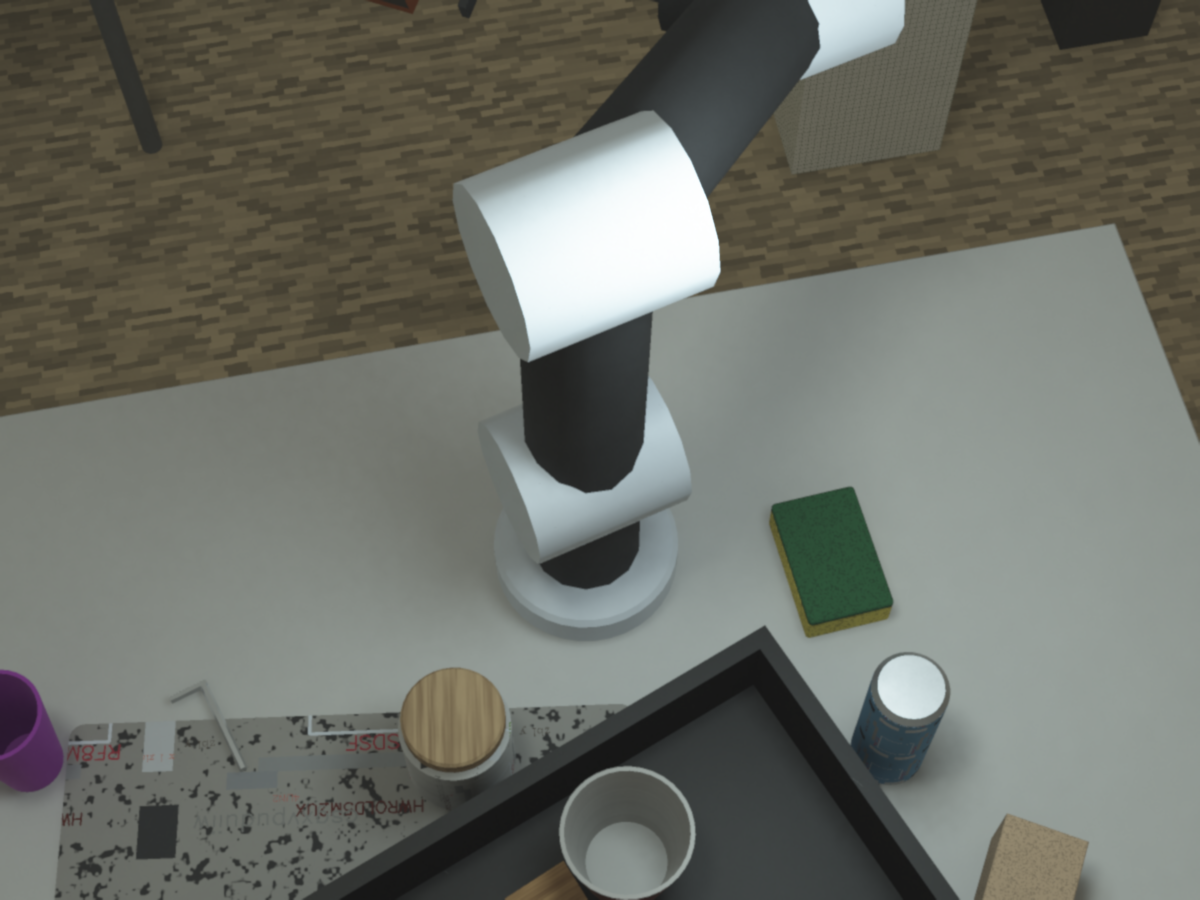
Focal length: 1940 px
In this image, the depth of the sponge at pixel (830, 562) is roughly five feet.
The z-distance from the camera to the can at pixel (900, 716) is four feet.
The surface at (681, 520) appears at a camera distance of five feet.
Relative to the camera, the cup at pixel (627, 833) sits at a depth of five feet.
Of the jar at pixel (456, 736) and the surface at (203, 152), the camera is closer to the jar at pixel (456, 736).
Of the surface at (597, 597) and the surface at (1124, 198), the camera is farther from the surface at (1124, 198).
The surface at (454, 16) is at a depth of nine feet.
